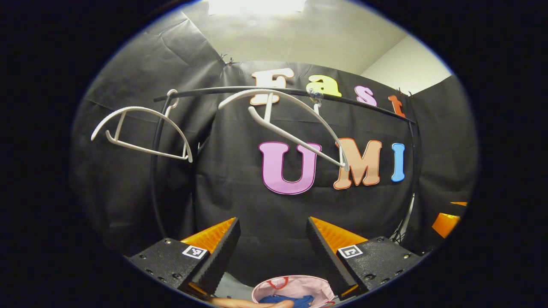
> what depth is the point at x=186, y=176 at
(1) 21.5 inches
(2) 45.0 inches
(1) 21.5 inches
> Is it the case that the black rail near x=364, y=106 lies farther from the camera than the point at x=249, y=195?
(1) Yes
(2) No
(2) No
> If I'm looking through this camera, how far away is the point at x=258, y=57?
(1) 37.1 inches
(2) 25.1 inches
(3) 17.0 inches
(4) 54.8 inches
(4) 54.8 inches
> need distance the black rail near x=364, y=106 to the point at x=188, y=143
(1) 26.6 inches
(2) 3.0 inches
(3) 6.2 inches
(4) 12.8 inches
(1) 26.6 inches
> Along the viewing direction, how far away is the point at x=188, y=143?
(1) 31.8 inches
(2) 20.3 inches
(2) 20.3 inches
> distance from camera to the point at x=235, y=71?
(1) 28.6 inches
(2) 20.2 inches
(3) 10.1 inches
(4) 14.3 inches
(1) 28.6 inches
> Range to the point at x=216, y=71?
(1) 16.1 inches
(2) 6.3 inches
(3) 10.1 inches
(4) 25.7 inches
(4) 25.7 inches
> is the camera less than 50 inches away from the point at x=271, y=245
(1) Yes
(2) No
(1) Yes
